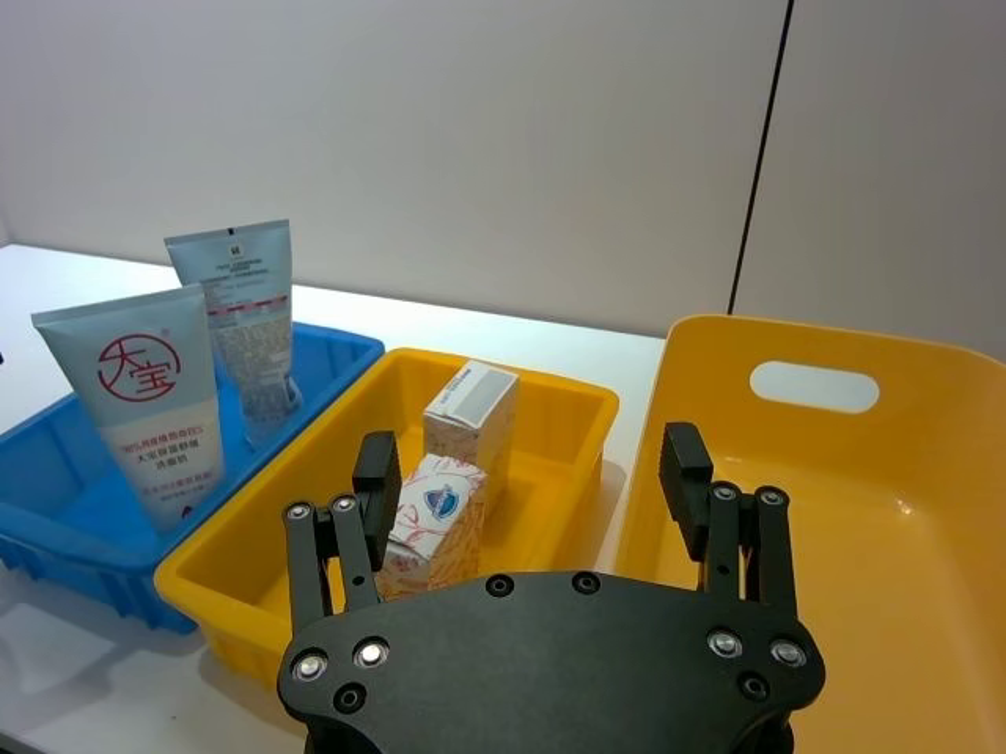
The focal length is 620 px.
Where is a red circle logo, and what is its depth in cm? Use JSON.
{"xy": [139, 368], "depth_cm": 30.8}
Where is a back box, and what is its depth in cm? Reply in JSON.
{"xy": [469, 412], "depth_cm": 32.8}
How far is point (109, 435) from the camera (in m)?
0.315
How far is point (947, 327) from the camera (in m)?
0.528
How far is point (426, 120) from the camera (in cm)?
57.6
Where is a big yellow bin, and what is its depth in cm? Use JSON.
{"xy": [881, 520], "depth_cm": 41.3}
